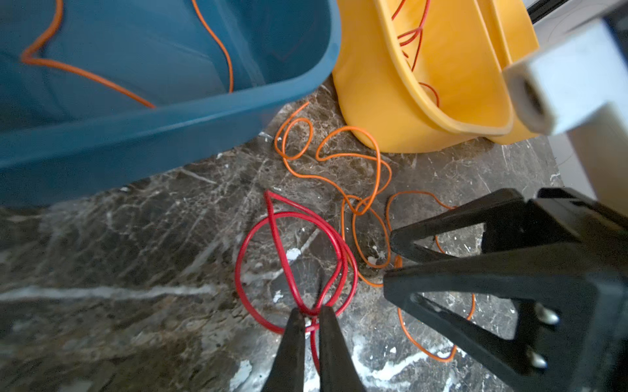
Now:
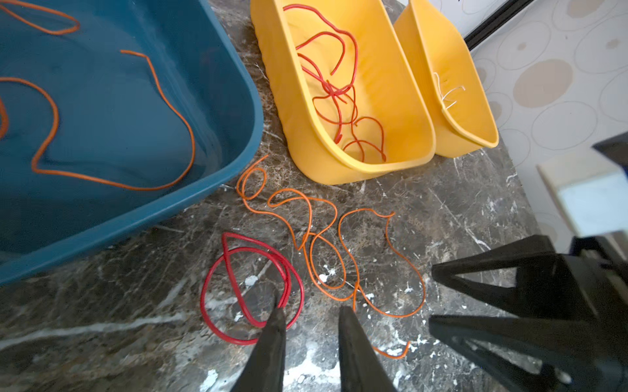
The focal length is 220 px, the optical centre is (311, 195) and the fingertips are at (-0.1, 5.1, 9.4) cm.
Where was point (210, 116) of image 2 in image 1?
[254, 43]
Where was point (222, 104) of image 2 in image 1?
[274, 21]
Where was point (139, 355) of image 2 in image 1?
[156, 334]
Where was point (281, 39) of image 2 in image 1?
out of view
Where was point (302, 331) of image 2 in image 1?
[349, 322]
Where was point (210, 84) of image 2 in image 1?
out of view
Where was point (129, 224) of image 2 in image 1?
[152, 128]
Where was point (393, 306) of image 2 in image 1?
[444, 302]
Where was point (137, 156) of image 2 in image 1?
[162, 77]
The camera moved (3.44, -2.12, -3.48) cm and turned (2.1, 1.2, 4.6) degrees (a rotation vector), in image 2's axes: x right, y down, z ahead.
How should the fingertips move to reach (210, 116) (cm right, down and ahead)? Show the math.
Same point in image 1: (254, 43)
Lens distortion: small
Corrected for the turn = (254, 43) rotated by (-2.1, -1.2, -4.6) degrees = (239, 59)
Shift in y = 59 − 116 = -57 px
Pixels from centre = 59 − 195 = -136 px
Depth = (focal length × move down − pixels from centre × move ahead) / shift = (220 × (-2.12) − (-136) × (-3.48)) / (-57) = (-466.4 − 473.28) / (-57) = -939.68 / (-57) = 16.5 cm
Right of the camera ≈ -7.6 cm
Down from the camera ≈ -5.6 cm
From the fingertips = (right, down, depth) − fingertips = (-7.6, -5.6, 16.5) − (-0.1, 5.1, 9.4) = (-7.5, -10.7, 7.1) cm
Between the fingers? no
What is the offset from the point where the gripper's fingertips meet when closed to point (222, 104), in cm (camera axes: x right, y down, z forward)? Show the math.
Same point in image 1: (274, 21)
Lens distortion: small
Corrected for the turn = (274, 21) rotated by (-2.1, -1.2, -4.6) degrees = (257, 37)
Shift in y = 37 − 104 = -67 px
Pixels from centre = 37 − 195 = -158 px
Depth = (focal length × move down − pixels from centre × move ahead) / shift = (220 × (-2.12) − (-158) × (-3.48)) / (-67) = (-466.4 − 549.84) / (-67) = -1016.24 / (-67) = 15.2 cm
Right of the camera ≈ -6.2 cm
Down from the camera ≈ -5.9 cm
From the fingertips = (right, down, depth) − fingertips = (-6.2, -5.9, 15.2) − (-0.1, 5.1, 9.4) = (-6.1, -11.0, 5.8) cm
Between the fingers? no
